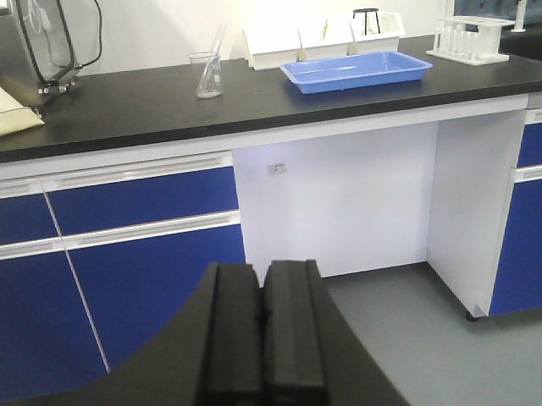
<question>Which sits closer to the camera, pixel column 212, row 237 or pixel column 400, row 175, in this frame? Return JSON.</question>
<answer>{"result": "pixel column 212, row 237"}</answer>
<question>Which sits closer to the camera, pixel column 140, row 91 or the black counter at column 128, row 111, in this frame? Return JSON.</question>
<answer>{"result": "black counter at column 128, row 111"}</answer>
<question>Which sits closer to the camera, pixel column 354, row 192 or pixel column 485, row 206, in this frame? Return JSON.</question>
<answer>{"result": "pixel column 485, row 206"}</answer>
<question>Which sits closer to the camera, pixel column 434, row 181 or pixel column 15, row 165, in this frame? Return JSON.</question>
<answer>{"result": "pixel column 15, row 165"}</answer>
